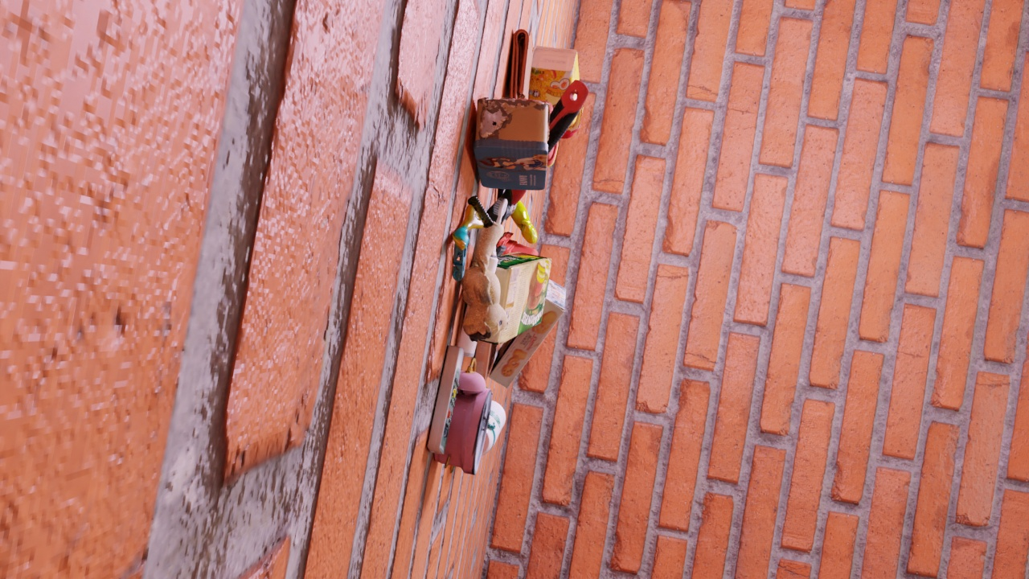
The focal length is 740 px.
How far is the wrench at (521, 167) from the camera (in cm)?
99.8
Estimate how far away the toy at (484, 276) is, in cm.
95.0
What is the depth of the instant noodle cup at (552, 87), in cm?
126.1
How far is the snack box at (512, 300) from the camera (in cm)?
113.7
